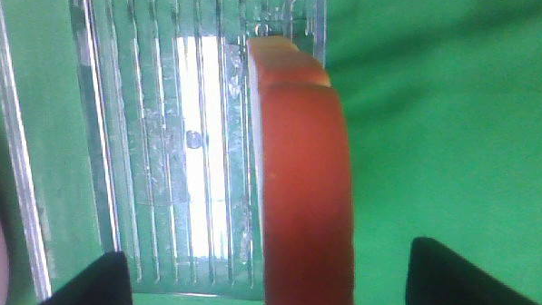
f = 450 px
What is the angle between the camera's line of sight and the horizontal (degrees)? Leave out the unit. 73
